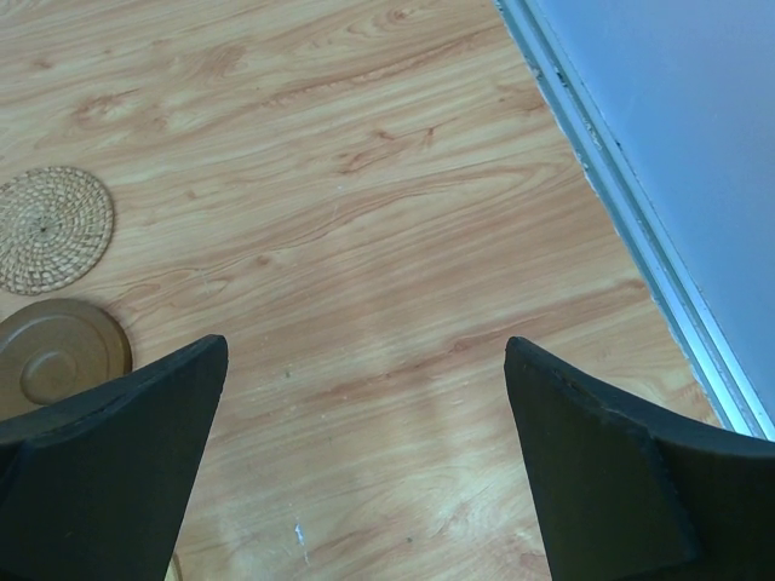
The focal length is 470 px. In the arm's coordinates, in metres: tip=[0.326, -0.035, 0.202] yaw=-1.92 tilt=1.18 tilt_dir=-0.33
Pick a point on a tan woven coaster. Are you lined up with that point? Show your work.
Tan woven coaster: at (55, 208)
Where the gripper would land if lowered straight down: (380, 398)
Gap right in the image ≈ -0.258 m
Gap up in the image ≈ 0.144 m
Image right, in the arm's axes = (cos(yaw), sin(yaw)) = (cos(-1.92), sin(-1.92)) = (-0.342, -0.940)
Image up, in the arm's axes = (-sin(yaw), cos(yaw)) = (0.940, -0.342)
Move = gap right · image right + gap up · image up = -0.258 · (-0.342, -0.940) + 0.144 · (0.940, -0.342) = (0.224, 0.193) m
Goal = tip + move = (0.326, -0.035) + (0.224, 0.193) = (0.550, 0.158) m
Length of the move = √(0.224² + 0.193²) = 0.296 m
Lined up (within 0.02 m)? 0.296 ≥ 0.02, so no
